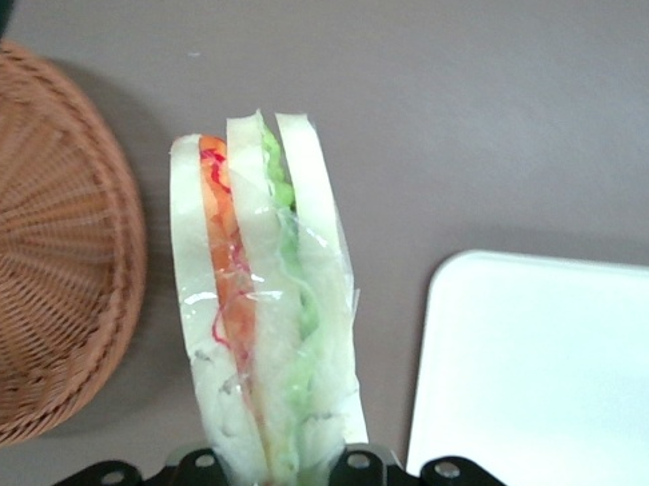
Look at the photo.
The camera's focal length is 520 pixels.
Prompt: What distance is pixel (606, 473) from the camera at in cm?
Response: 38.8 cm

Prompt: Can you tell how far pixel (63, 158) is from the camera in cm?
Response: 37.2 cm

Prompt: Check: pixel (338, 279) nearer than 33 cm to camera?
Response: yep

